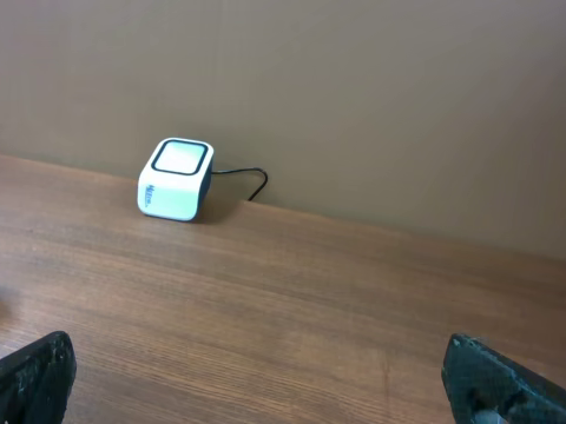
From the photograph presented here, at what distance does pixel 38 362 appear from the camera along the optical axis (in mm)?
77

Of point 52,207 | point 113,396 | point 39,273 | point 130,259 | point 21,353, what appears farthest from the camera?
point 52,207

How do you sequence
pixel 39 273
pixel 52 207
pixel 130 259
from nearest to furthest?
pixel 39 273 < pixel 130 259 < pixel 52 207

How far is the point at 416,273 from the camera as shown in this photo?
1.691 feet

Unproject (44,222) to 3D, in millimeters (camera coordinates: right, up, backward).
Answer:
(-317, -13, -487)

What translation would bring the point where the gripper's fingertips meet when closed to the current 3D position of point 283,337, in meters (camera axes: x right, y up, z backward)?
(0.006, -0.086, -0.274)

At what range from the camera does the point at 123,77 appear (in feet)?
2.00

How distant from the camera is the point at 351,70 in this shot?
1.835 ft

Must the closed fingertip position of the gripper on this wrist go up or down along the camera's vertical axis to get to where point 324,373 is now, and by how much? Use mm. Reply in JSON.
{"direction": "down", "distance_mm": 107}

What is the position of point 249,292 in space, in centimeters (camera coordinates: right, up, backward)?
(-3.8, -9.0, -42.4)

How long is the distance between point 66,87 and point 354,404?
648mm

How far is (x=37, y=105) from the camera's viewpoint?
649 mm

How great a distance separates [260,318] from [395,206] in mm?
343

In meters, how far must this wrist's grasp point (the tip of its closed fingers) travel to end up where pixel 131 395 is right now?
0.24

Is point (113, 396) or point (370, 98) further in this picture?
point (370, 98)

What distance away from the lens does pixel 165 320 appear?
0.36 m

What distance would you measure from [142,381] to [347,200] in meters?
0.44

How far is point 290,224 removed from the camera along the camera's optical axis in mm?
590

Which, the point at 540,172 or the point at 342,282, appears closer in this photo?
the point at 342,282

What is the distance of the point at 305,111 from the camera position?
59.3 centimetres

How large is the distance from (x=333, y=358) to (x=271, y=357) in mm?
57

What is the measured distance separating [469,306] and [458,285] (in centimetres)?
4.2

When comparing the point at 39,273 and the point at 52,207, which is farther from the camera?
the point at 52,207

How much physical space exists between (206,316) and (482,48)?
49.5cm

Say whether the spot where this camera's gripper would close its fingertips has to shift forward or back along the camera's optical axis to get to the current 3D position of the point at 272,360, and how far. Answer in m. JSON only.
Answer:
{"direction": "forward", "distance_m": 0.244}

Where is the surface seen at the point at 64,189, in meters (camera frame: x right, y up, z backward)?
(-0.346, 0.036, -0.583)

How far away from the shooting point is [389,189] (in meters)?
0.62
